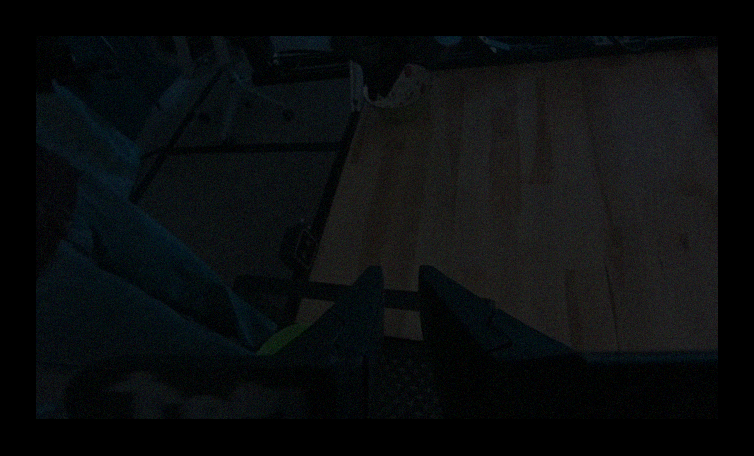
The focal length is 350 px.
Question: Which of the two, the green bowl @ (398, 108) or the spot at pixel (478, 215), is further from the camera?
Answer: the green bowl @ (398, 108)

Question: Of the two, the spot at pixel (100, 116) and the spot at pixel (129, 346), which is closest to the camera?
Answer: the spot at pixel (129, 346)

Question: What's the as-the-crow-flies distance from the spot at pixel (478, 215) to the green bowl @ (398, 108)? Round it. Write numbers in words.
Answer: twenty-three centimetres

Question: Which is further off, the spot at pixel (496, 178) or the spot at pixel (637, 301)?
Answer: the spot at pixel (496, 178)

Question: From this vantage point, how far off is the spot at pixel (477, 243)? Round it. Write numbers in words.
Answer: forty-five centimetres

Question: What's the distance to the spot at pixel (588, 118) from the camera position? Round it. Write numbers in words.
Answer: fifty-two centimetres

